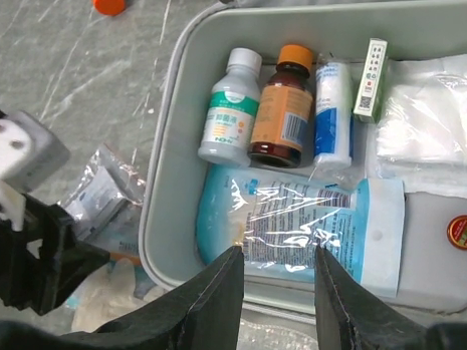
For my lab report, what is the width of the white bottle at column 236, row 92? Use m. 0.041 meters.
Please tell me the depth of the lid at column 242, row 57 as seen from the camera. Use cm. 33.9 centimeters.
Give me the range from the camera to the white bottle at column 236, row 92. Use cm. 32.8 centimeters.
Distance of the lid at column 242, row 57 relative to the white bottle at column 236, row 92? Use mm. 36 millimeters.
